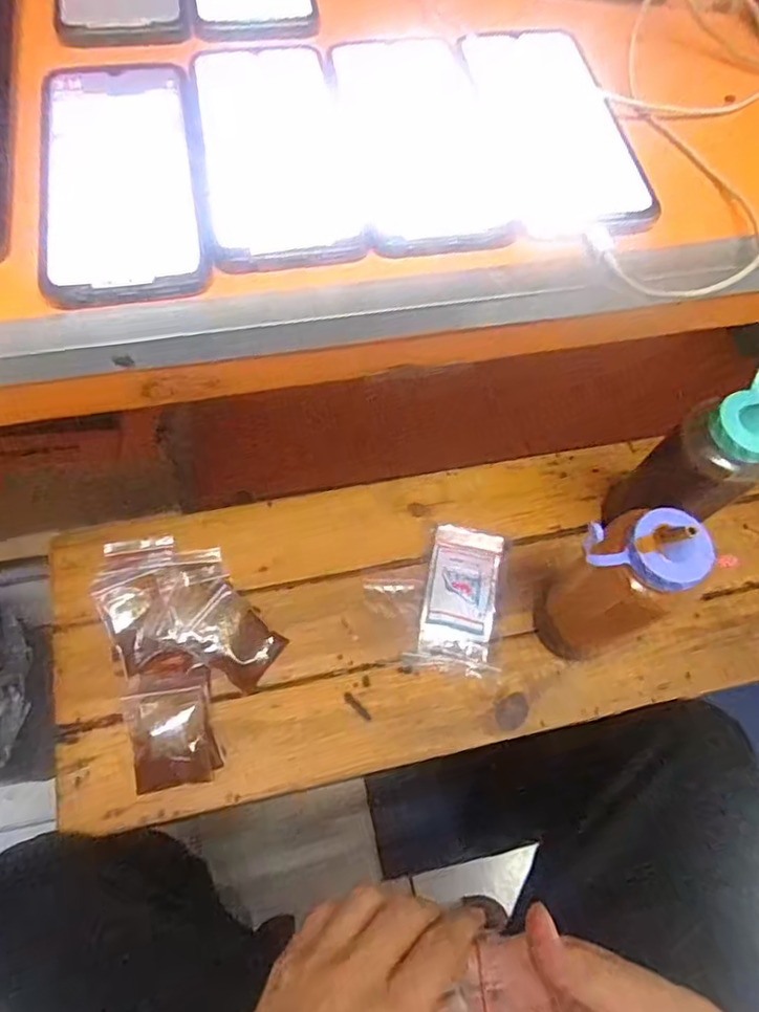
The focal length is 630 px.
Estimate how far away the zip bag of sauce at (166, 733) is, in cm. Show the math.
Edges: (162, 687), (180, 786)
True size across the view ≈ 9.2 cm
Apparent size = sqrt((180 - 162)^2 + (786 - 687)^2) = 101 px
Distance = focal length * true size / apparent size = 630 * 9.2 / 101 = 57.4 cm
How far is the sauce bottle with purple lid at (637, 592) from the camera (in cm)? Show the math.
Edges: (537, 637), (705, 525)
True size across the view ≈ 17.5 cm
Apparent size = sqrt((705 - 537)^2 + (637 - 525)^2) = 202 px
Distance = focal length * true size / apparent size = 630 * 17.5 / 202 = 54.6 cm
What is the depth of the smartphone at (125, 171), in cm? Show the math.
Edges: (125, 67), (124, 300)
True size across the view ≈ 12.4 cm
Apparent size = sqrt((125 - 124)^2 + (300 - 67)^2) = 233 px
Distance = focal length * true size / apparent size = 630 * 12.4 / 233 = 33.5 cm
